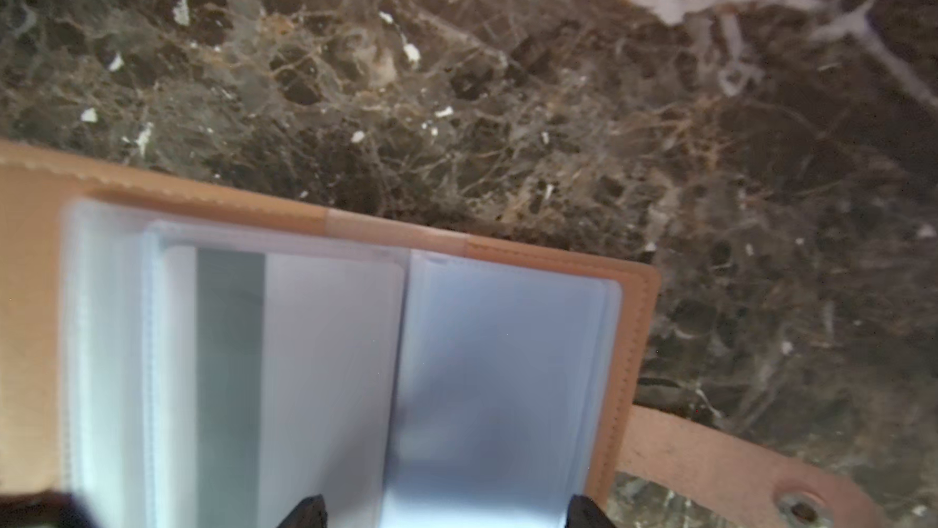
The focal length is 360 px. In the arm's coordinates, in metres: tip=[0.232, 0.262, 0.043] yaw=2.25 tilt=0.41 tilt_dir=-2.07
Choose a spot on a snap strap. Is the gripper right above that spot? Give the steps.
Snap strap: at (735, 479)
Where the gripper would land: (447, 481)
Gap right in the image ≈ 0.086 m
Gap up in the image ≈ 0.003 m
Image right, in the arm's axes = (cos(yaw), sin(yaw)) = (cos(2.25), sin(2.25)) = (-0.628, 0.778)
Image up, in the arm's axes = (-sin(yaw), cos(yaw)) = (-0.778, -0.628)
Move = gap right × image right + gap up × image up = 0.086 × (-0.628, 0.778) + 0.003 × (-0.778, -0.628) = (-0.056, 0.065) m
New position = tip + move = (0.232, 0.262) + (-0.056, 0.065) = (0.176, 0.327) m
Length of the move = √((-0.056)² + 0.065²) = 0.086 m
Lined up (within 0.02 m)? 0.086 ≥ 0.02, so no
